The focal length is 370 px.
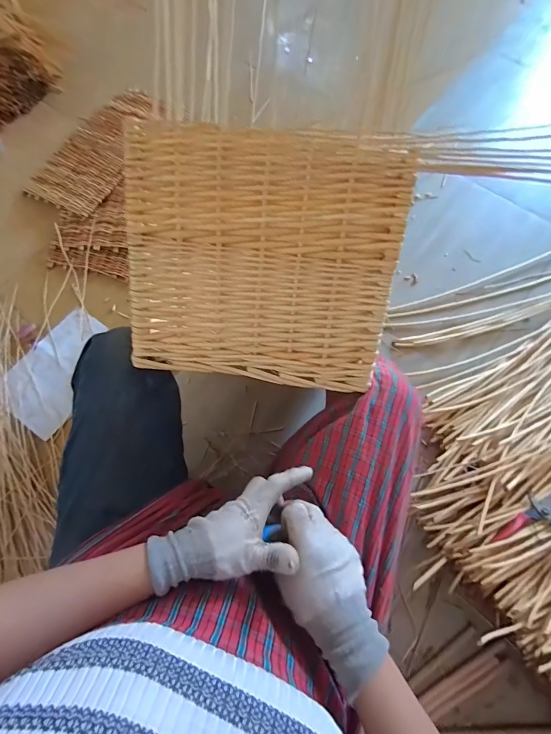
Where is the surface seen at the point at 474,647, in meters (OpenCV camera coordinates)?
(0.397, 0.560, 0.738)

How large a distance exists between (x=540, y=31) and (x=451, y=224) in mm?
965

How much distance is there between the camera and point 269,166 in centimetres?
41.4

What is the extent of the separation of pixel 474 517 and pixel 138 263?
30.07 inches

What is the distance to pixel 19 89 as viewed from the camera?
4.099ft

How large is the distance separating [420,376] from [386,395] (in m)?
0.481

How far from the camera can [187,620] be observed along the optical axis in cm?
35.2

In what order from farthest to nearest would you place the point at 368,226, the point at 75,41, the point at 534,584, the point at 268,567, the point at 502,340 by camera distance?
1. the point at 75,41
2. the point at 502,340
3. the point at 534,584
4. the point at 368,226
5. the point at 268,567

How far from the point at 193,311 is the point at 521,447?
2.443 feet

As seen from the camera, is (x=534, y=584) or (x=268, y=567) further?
(x=534, y=584)

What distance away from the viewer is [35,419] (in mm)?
900

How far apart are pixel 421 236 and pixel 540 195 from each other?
0.386 meters

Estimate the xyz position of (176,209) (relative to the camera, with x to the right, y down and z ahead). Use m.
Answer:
(-0.119, -0.190, 0.445)

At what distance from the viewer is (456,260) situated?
1.052 m

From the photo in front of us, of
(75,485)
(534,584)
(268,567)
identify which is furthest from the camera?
(534,584)

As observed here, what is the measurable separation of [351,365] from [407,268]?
26.67 inches

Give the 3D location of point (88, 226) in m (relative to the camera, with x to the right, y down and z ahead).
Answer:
(-0.546, -0.413, 1.082)

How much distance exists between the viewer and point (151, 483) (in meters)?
0.510

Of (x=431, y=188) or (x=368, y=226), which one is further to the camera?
(x=431, y=188)

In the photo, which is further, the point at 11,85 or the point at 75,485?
the point at 11,85

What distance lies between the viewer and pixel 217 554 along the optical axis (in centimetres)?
36.4

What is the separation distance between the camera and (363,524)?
449mm

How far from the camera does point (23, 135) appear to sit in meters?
1.260
